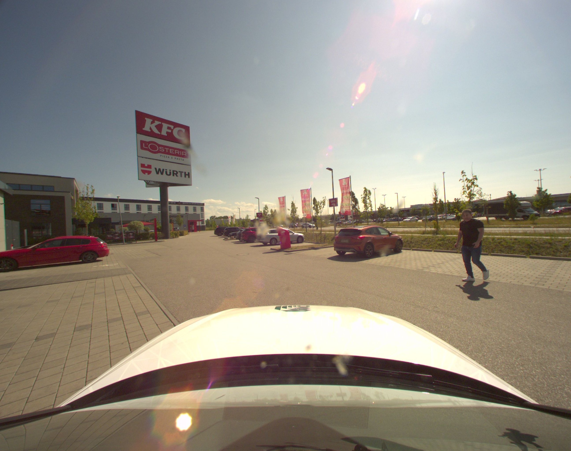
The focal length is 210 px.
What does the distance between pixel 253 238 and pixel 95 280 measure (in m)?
15.8

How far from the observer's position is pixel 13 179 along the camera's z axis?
27624 millimetres

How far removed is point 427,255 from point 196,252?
13900mm

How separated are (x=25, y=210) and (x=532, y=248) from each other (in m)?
48.9

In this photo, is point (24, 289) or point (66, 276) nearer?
point (24, 289)

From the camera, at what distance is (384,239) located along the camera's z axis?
416 inches

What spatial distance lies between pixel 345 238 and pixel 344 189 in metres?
14.1

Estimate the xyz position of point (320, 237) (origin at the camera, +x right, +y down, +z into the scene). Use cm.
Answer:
(432, 189, 3008)

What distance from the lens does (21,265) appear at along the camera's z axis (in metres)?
9.94

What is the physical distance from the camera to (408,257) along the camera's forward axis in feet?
31.3

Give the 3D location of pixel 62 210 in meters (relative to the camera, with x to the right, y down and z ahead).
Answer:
(-29.77, -1.74, 27.99)

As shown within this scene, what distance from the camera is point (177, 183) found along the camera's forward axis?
36.2 metres

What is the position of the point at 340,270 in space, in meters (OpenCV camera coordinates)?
(1.77, 1.56, 7.38)

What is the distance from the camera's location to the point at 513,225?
2832 centimetres

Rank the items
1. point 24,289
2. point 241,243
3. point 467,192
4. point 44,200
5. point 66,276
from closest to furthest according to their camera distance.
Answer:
point 24,289 < point 66,276 < point 467,192 < point 241,243 < point 44,200

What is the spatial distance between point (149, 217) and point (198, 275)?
7209cm

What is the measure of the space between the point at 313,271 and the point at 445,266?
4.53 m

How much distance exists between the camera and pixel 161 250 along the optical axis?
17.7 meters

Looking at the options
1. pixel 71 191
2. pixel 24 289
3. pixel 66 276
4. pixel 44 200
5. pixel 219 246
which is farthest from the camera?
pixel 71 191

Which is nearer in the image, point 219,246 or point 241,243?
point 219,246

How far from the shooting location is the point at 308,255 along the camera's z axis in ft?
37.8

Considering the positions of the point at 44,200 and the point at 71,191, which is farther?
the point at 71,191

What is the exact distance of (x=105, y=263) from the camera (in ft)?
37.1
